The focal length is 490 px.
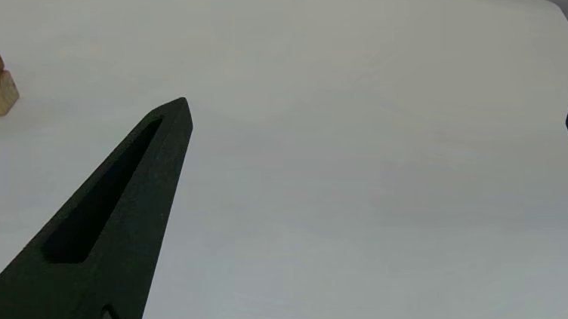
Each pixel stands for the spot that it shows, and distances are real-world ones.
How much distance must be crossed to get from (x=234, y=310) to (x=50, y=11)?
17.46 inches

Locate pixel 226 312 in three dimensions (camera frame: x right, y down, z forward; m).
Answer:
(-0.031, 0.087, 0.287)

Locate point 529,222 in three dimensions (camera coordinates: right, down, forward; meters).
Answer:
(0.176, 0.045, 0.334)

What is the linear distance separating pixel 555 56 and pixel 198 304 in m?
0.460

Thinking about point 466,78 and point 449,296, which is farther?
point 466,78

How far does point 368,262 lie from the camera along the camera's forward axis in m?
0.311

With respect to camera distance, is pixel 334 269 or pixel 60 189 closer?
pixel 334 269

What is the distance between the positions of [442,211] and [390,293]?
0.271 ft

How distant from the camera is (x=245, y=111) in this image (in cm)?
42.9

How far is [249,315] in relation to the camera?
0.286m

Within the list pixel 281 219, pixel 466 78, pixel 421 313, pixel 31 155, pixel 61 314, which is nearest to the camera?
pixel 61 314

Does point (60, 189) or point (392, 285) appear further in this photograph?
point (60, 189)

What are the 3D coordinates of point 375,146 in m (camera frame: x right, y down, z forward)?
(0.076, -0.011, 0.395)

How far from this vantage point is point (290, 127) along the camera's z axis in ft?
1.355

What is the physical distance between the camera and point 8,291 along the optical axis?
7.5cm

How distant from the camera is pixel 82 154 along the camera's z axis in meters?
0.389

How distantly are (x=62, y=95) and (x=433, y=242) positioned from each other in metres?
0.339

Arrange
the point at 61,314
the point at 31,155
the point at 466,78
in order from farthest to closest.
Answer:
the point at 466,78 → the point at 31,155 → the point at 61,314

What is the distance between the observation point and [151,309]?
0.952 feet

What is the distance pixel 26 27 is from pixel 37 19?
2.0 centimetres

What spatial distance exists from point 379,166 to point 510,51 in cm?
25.8

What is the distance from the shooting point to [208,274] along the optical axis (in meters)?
0.307

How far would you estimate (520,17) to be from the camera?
1.905 ft
